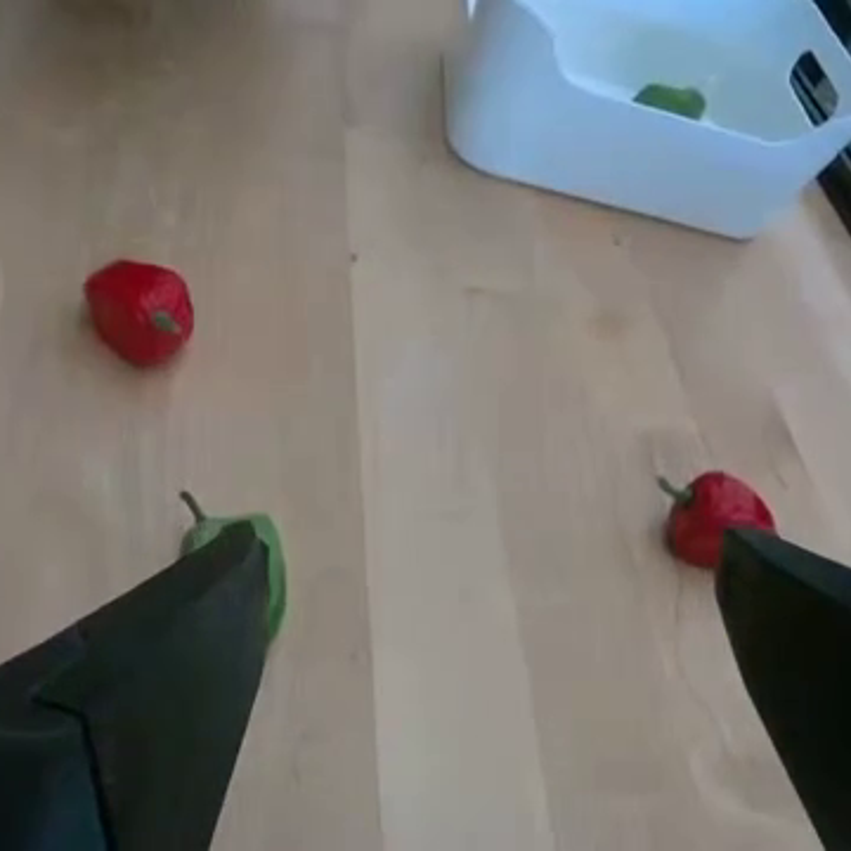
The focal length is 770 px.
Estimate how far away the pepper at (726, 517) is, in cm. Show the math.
Physical size ~ 3.4 cm
Opposite edges: (665, 526), (769, 512)
Apparent size = sqrt((769 - 665)**2 + (526 - 512)**2) = 105 px
Depth = focal length * physical size / apparent size = 770 * 3.4 / 105 = 24.9 cm
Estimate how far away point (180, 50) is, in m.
0.356
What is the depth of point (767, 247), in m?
0.406
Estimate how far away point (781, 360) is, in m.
0.351
